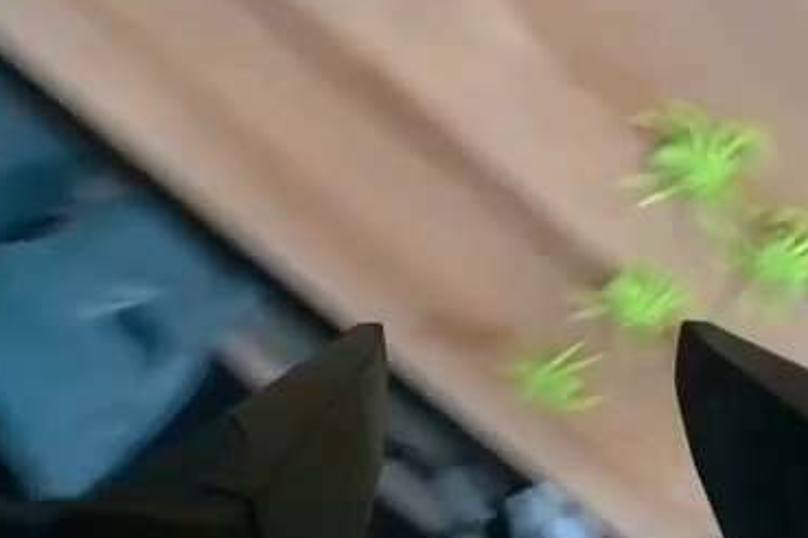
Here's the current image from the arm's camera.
Is the gripper's left side, from the camera's view, the side facing the lime green spider trinket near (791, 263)?
A: yes
B: no
B
Reading the photo row by row from the bottom, which of the lime green Halloween decoration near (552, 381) or the lime green spider trinket would you reach first?
A: the lime green Halloween decoration
B: the lime green spider trinket
A
If the robot exchanged the positions of the lime green Halloween decoration and the lime green spider trinket, would the lime green spider trinket appear on the left or right of the lime green Halloween decoration?
A: right
B: left
B
Turning the photo upside down by flipping it top to bottom, on which side would the lime green Halloween decoration appear, left or right?
A: right
B: left
A
